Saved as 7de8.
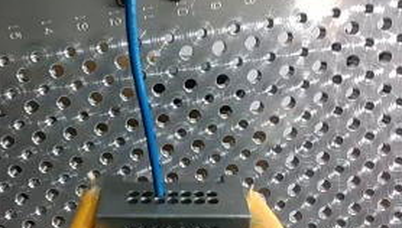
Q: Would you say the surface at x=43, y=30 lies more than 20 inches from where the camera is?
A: Nope.
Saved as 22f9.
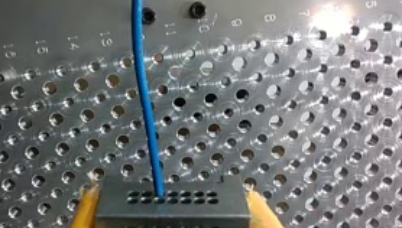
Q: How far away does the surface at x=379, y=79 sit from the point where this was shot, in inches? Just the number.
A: 11.2
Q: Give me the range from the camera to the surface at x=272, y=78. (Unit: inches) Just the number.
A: 11.0
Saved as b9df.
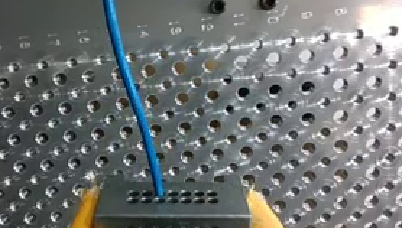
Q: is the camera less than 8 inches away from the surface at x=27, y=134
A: Nope.
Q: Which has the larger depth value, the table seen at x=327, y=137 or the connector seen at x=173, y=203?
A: table
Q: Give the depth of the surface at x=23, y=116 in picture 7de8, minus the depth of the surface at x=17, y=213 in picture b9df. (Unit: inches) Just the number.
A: -1.7
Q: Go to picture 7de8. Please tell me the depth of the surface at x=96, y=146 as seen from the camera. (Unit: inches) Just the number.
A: 10.8
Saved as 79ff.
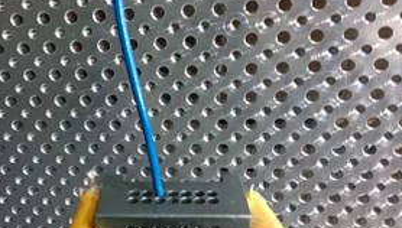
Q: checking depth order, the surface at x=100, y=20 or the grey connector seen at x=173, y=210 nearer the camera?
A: grey connector seen at x=173, y=210
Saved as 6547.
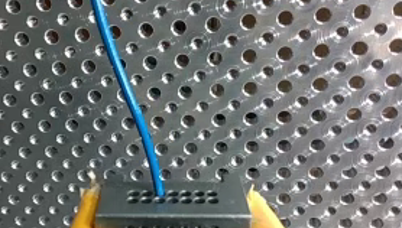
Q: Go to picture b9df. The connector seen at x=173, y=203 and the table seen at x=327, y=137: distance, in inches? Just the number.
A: 7.8
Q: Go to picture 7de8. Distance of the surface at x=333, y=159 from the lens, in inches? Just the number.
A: 11.6
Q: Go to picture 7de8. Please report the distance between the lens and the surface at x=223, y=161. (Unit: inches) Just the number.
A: 11.3
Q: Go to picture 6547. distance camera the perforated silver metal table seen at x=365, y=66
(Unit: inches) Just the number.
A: 10.2
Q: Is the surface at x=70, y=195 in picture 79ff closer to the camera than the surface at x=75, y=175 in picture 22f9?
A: Nope.
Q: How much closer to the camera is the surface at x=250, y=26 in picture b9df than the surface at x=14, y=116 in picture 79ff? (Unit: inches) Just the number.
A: 2.0
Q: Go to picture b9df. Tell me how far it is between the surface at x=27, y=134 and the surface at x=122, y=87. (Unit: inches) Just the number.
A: 3.0
